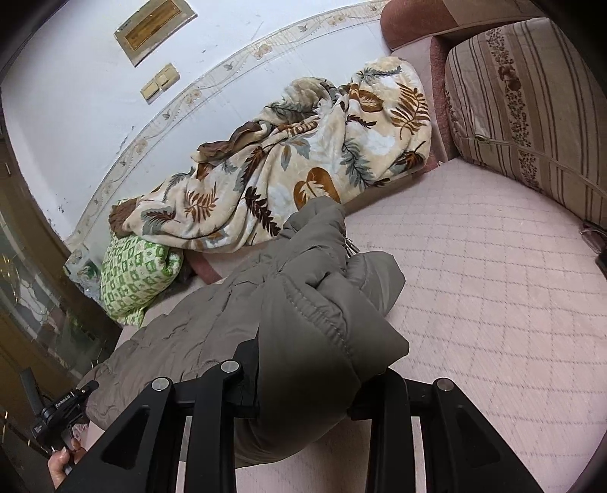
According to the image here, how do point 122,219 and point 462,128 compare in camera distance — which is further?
point 122,219

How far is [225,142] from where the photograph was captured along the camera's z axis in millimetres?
622

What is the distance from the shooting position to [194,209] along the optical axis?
586 millimetres

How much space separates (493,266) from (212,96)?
0.925 metres

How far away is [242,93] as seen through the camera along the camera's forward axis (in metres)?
0.643

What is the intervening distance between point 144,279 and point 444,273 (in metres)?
0.751

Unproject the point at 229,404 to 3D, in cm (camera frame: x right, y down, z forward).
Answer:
(-2.3, 4.7, 6.4)

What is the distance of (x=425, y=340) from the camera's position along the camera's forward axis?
0.785ft

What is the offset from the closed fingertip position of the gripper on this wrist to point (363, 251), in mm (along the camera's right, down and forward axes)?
(118, -56, 295)

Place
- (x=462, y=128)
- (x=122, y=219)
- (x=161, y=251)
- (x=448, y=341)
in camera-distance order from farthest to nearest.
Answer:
(x=122, y=219) → (x=161, y=251) → (x=462, y=128) → (x=448, y=341)

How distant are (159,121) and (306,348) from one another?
39.01 inches

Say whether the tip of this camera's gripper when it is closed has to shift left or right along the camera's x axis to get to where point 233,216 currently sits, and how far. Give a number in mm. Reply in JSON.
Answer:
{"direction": "left", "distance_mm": 171}

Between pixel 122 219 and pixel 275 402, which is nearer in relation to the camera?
pixel 275 402

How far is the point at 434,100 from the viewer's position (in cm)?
41.8

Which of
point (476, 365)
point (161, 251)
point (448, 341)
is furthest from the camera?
point (161, 251)

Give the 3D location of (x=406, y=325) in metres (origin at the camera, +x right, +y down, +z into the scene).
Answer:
(0.137, 0.081, 0.270)

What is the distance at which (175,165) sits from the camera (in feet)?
2.538

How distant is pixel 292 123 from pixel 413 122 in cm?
34.3

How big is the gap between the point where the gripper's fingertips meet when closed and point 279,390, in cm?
6.0

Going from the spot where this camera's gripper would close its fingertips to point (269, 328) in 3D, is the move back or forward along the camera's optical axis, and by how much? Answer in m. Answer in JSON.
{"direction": "back", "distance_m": 0.051}

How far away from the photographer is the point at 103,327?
932 mm

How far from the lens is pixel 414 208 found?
0.433 meters

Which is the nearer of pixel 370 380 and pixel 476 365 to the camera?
pixel 370 380

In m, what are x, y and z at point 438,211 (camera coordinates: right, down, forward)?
(0.268, -0.099, 0.387)

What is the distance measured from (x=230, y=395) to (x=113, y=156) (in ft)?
3.769

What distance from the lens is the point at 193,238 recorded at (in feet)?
1.932

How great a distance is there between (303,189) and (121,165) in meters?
0.856
